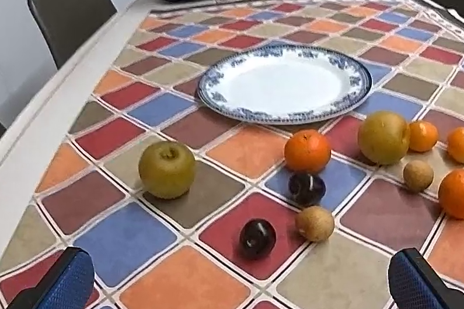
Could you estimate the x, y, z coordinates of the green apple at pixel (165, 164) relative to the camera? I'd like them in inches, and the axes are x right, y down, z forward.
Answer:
(-2.3, 0.5, 10.9)
